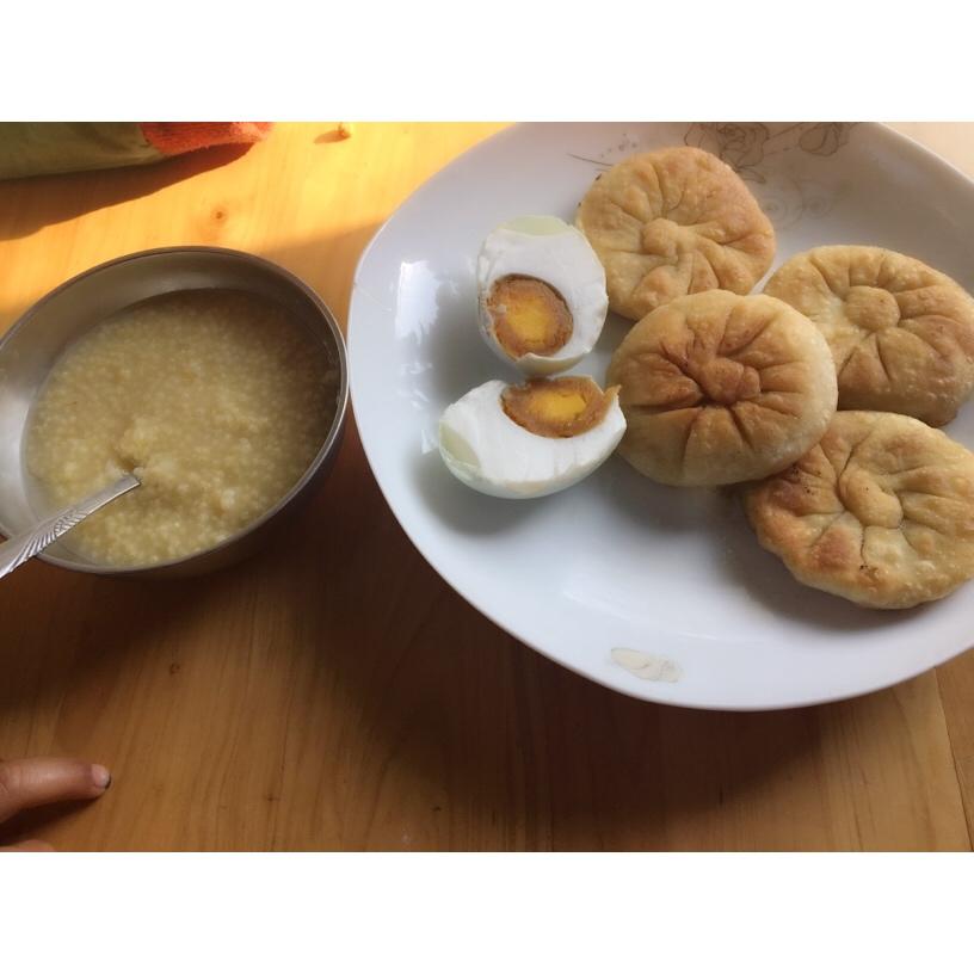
- the egg yolk at (558,405) distance from lens: 423 millimeters
- the halved egg at (530,433) / the porridge in bowl at (180,421) distance: 124 millimeters
- depth reading for the round meat pancake at (721,389): 422 millimeters
- closer one (the spot at (24,220), the halved egg at (530,433)): the halved egg at (530,433)
- distance camera to the porridge in bowl at (180,421): 447 millimeters
